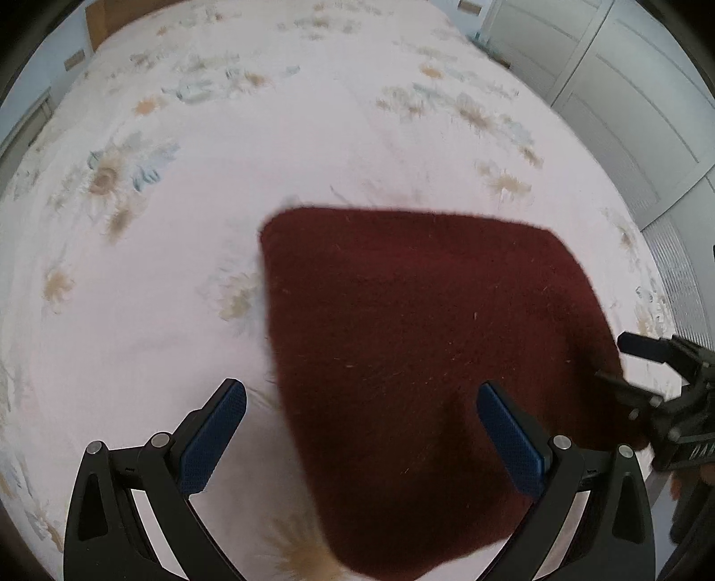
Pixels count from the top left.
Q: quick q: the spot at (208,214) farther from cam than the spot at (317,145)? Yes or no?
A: No.
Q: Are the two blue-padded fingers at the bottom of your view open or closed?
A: They are open, with a wide gap between them.
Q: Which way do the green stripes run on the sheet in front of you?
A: The sheet has no green stripes; it is pale with a floral print.
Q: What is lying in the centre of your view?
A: A dark red piece of fabric
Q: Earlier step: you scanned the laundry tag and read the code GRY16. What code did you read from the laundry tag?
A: The code on the laundry tag was GRY16.
